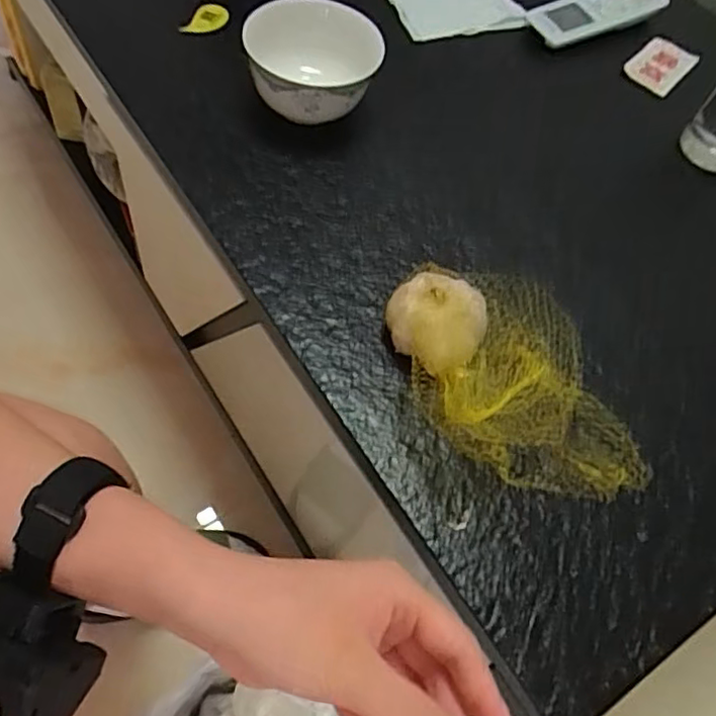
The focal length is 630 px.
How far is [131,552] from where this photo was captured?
24.7 centimetres

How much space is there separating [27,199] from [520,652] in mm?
1007

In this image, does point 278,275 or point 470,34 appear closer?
point 278,275

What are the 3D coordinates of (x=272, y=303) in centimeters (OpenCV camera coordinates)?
(-6.2, -3.8, 43.8)

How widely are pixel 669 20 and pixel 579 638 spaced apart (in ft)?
2.167

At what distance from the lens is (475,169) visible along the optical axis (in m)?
0.736

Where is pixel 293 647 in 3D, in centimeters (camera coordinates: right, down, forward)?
(-2.5, 10.8, 23.1)

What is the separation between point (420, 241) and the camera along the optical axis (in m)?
0.501

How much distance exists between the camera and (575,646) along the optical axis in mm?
357

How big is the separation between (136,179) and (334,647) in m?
0.487

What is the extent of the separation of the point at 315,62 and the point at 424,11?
0.249 metres

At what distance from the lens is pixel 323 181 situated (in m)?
0.511

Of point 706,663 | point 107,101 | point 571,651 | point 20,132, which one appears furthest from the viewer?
point 20,132

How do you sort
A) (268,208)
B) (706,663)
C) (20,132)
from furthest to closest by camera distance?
(20,132), (706,663), (268,208)

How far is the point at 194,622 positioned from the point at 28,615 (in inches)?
2.67

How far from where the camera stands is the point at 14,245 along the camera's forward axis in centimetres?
100.2

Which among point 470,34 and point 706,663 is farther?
point 706,663

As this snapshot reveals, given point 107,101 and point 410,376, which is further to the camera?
point 107,101

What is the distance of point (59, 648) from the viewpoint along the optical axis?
24.3 centimetres

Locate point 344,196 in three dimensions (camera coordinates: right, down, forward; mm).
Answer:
(-13, -130, 505)

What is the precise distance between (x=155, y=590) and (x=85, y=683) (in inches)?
2.11

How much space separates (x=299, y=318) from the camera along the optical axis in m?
0.436

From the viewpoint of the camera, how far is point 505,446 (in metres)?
0.369
